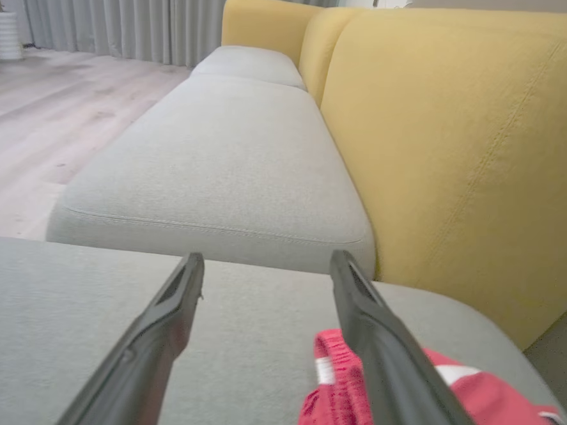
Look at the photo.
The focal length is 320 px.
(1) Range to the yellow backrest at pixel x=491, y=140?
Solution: 39.2 cm or so.
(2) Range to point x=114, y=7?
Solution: 300.2 cm or so.
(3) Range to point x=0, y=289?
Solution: 26.6 cm or so.
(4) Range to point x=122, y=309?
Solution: 27.3 cm or so.
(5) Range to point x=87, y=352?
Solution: 22.8 cm or so.
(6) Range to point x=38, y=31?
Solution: 305.4 cm or so.
